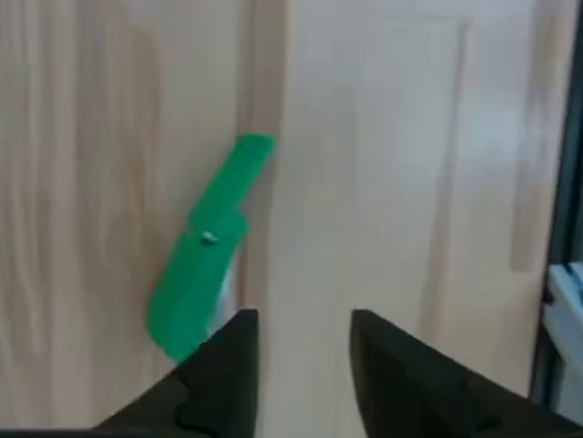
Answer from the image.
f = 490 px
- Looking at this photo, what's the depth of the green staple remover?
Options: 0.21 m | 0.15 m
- 0.15 m
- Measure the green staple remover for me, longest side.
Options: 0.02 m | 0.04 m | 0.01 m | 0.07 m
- 0.07 m
